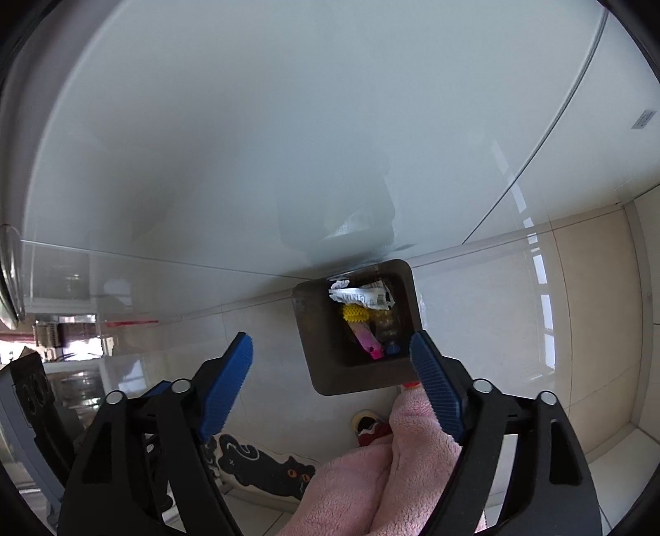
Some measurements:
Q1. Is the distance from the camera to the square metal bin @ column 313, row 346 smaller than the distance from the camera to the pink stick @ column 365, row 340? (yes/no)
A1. yes

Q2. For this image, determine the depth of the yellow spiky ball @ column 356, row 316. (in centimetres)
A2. 47.8 centimetres

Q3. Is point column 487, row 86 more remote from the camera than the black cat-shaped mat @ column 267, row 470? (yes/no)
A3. no

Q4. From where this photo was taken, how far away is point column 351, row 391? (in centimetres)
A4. 38.4 centimetres

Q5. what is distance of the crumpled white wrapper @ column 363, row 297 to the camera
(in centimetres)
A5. 44.2 centimetres

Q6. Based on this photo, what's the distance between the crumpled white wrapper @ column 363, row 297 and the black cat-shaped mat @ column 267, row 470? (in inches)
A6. 35.4 inches

